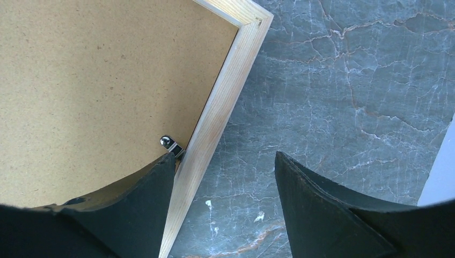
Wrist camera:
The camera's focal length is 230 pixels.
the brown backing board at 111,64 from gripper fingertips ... 9 centimetres.
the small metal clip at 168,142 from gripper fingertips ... 4 centimetres.
